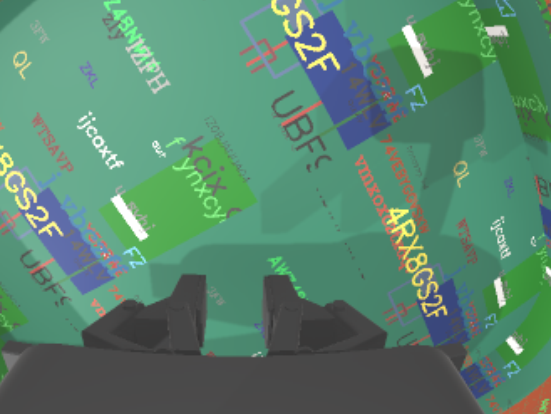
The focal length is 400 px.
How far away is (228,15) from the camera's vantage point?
12.8 centimetres

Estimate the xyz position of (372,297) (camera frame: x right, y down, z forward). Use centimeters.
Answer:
(4.5, 4.2, 17.7)

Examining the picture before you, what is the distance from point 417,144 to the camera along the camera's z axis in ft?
0.500

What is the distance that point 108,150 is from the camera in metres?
0.141

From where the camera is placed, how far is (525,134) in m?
0.154

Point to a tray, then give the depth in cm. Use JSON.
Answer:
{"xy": [236, 98], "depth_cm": 13.9}

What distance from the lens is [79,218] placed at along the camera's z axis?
0.150 meters

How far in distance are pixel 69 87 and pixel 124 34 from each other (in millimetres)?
30

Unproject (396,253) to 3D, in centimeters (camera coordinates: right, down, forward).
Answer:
(5.3, 2.1, 16.9)

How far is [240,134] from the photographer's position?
14.4 centimetres

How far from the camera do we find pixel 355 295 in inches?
6.91

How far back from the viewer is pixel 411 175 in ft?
0.514
